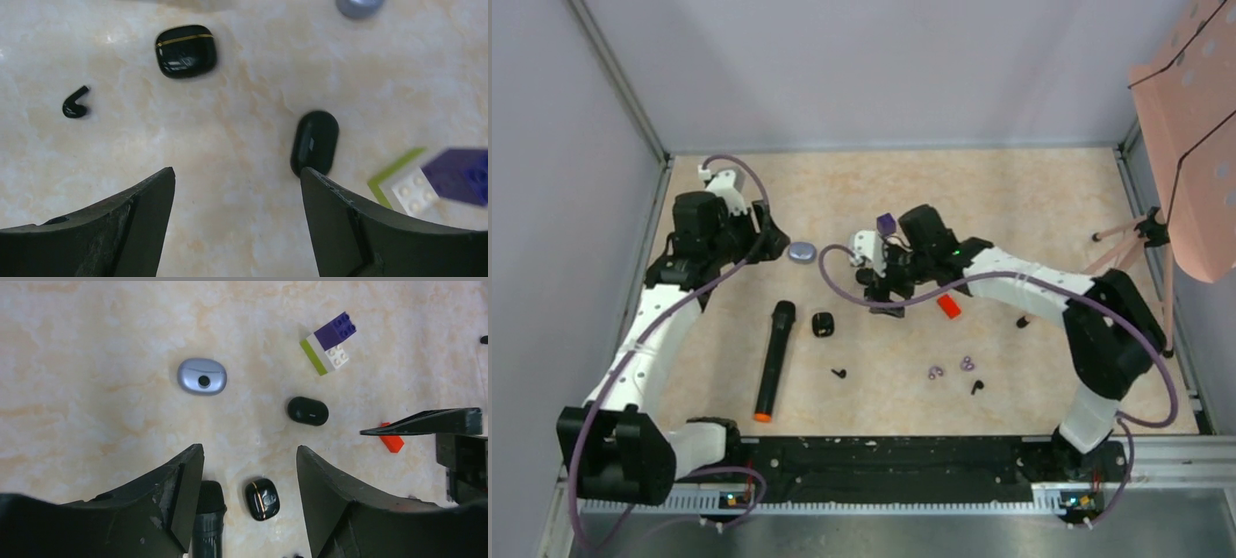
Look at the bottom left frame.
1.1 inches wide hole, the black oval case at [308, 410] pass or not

no

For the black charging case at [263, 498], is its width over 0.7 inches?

yes

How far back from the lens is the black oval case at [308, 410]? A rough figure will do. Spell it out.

fourteen inches

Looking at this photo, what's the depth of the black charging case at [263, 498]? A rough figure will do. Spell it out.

thirteen inches

